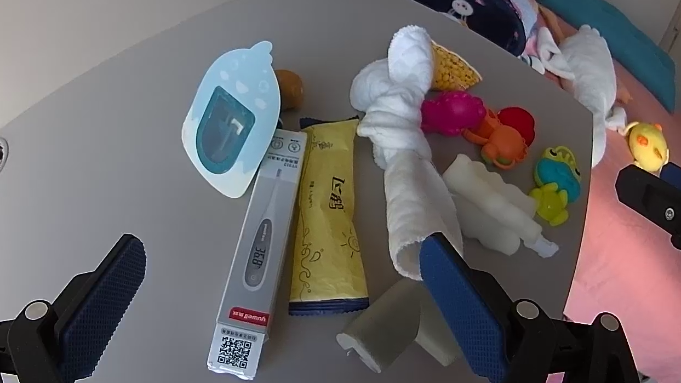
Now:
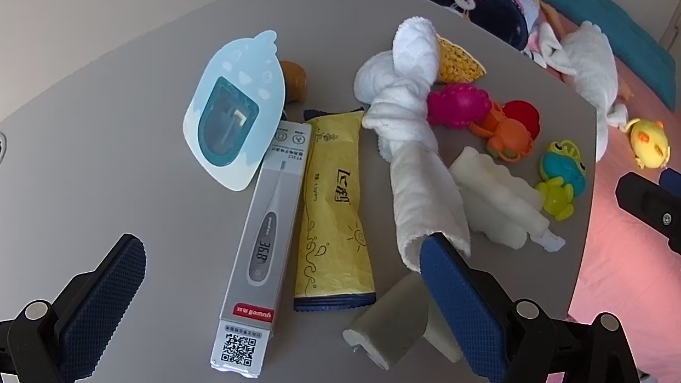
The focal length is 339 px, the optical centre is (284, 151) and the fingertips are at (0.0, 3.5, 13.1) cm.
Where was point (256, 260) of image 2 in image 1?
[251, 265]
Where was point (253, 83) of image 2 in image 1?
[249, 93]
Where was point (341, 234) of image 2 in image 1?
[335, 241]
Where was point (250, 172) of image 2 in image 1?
[246, 180]
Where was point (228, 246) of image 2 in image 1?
[224, 251]
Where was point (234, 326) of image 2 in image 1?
[230, 329]
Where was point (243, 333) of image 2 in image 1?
[239, 337]
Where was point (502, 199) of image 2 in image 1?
[495, 206]
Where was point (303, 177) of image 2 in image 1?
[299, 185]
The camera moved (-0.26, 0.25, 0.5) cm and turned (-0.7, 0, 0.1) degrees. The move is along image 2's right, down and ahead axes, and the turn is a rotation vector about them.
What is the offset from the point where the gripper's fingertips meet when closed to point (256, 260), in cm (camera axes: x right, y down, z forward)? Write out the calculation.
In image 1: (251, 265)
Lens distortion: small
Without the rotation = (251, 265) rotated by (0.7, 0, -0.1) degrees = (251, 260)
Parallax in x = 251 - 256 = -5 px, too small to triangulate
Estimated depth ≈ 17.3 cm
Right of the camera ≈ -1.5 cm
Down from the camera ≈ 5.8 cm
Offset = (right, down, depth) - fingertips = (-1.5, 5.8, 17.3) - (0.0, 3.5, 13.1) = (-1.5, 2.3, 4.2) cm
If I closed now, would that point be between the fingertips? no
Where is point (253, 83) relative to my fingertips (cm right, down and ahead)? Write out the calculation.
In image 1: (249, 93)
Lens distortion: small
Without the rotation = (249, 93) rotated by (0.7, 0, -0.1) degrees = (249, 89)
Parallax in y = 89 - 83 = 6 px, too small to triangulate
Estimated depth ≈ 20.4 cm
Right of the camera = (x - centre x) * depth / focal length = (253 - 284) * 20.4 / 339 = -1.9 cm
Down from the camera = (y - centre y) * depth / focal length = (83 - 151) * 20.4 / 339 = -4.1 cm
Offset = (right, down, depth) - fingertips = (-1.9, -4.1, 20.4) - (0.0, 3.5, 13.1) = (-1.9, -7.6, 7.3) cm
If I closed now, would that point be between the fingertips? no
